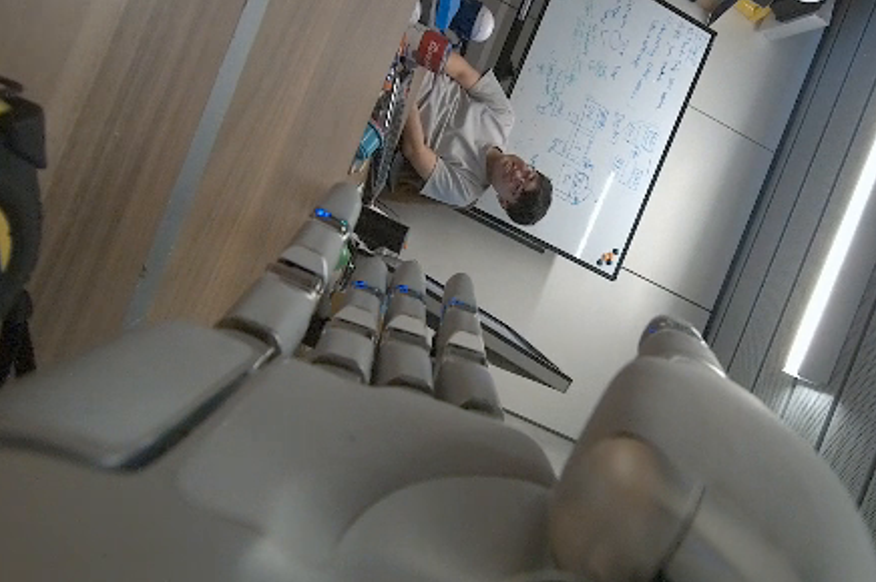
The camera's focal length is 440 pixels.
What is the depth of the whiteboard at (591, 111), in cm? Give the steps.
True span ≈ 76.9 cm
Opposite edges: (507, 77), (670, 143)
Apparent span = √((670 - 507)² + (143 - 77)²) = 176 px
Depth = focal length × true span / apparent span = 440 × 76.9 / 176 = 192.2 cm
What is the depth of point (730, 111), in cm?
220.6
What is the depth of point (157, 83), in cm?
19.1
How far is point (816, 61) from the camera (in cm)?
222.2
